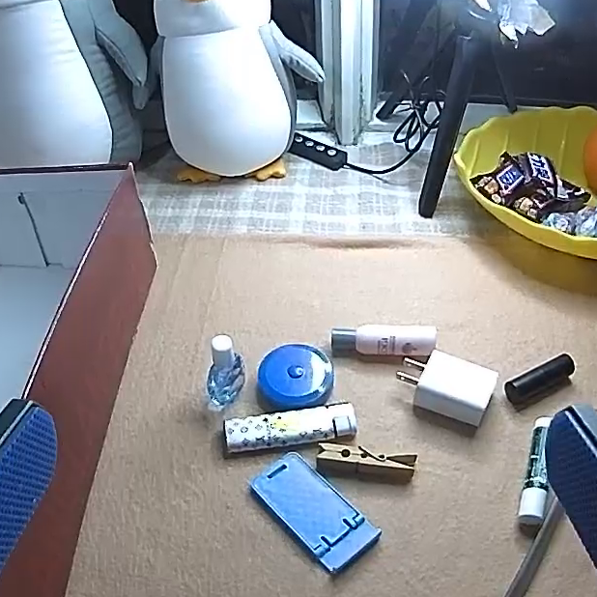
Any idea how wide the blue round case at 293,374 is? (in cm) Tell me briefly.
About 5.1 cm across.

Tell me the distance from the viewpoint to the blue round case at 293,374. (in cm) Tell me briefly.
38.0 cm from the camera.

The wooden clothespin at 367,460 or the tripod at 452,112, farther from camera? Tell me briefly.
That's the tripod.

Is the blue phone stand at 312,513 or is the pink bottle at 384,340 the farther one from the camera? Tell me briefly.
That would be the pink bottle.

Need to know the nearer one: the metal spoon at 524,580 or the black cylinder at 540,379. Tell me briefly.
The metal spoon is closer.

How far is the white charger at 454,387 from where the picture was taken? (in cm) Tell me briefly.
Roughly 35.5 cm.

